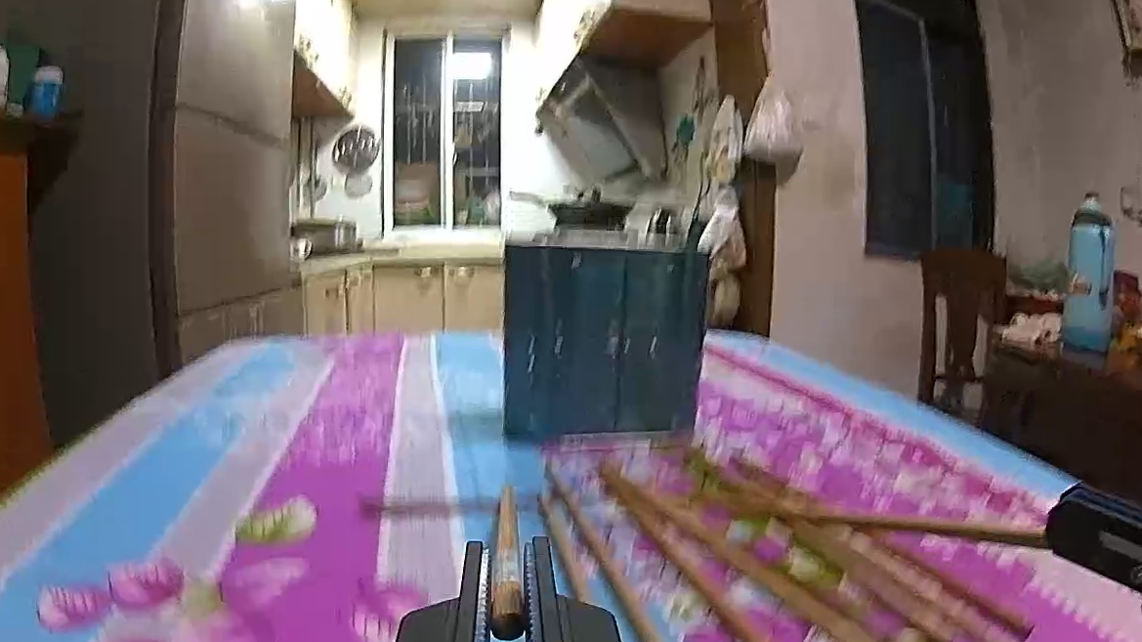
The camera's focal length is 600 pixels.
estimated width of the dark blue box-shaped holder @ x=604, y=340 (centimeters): 14.5
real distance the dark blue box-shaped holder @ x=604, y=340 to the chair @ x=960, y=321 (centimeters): 198.0
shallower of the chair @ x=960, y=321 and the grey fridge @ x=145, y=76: grey fridge
